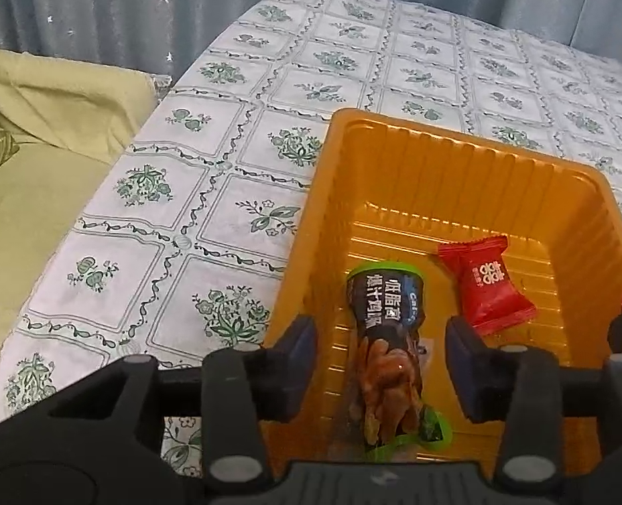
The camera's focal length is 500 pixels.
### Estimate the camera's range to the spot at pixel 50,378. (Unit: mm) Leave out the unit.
254

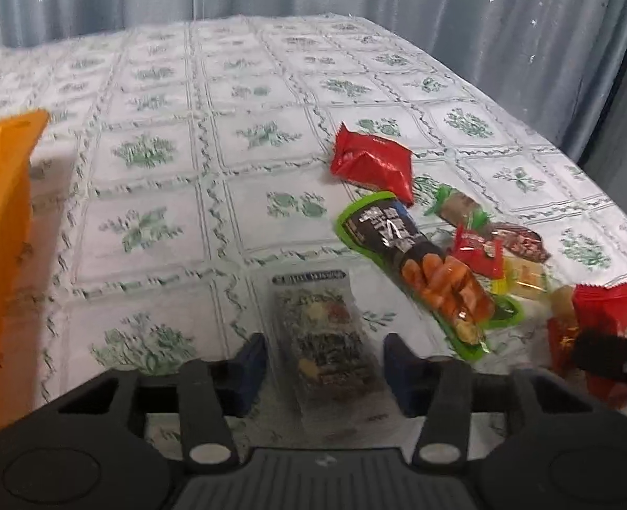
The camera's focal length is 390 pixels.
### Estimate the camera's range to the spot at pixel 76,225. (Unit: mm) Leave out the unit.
222

